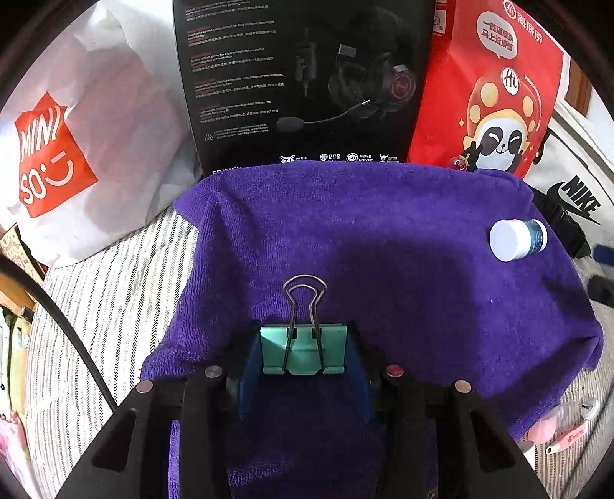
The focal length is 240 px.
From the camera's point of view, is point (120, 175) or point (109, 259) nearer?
point (120, 175)

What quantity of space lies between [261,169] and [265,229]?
1.79 inches

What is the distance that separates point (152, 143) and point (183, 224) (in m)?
0.076

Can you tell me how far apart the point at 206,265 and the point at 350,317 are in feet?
0.276

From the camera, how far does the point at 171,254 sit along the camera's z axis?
0.165 meters

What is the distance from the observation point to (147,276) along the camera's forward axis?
15.3 cm

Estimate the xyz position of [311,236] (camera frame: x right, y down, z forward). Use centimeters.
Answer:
(0.6, -2.1, 16.5)

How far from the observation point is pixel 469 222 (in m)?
0.176

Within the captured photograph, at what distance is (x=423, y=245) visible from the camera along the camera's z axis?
16.1cm

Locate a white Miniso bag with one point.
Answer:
[76,126]

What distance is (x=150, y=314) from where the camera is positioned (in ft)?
0.445

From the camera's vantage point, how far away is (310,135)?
182mm

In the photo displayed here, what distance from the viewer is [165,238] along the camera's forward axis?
0.571 ft

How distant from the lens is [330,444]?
0.088 meters

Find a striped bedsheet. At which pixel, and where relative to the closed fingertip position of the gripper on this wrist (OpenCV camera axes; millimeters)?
(114,291), offset (-150, -15, 13)

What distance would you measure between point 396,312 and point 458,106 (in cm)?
20.0

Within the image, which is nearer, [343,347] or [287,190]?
[343,347]

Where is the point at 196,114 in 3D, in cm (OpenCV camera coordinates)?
(-8.5, -12.2, 14.6)
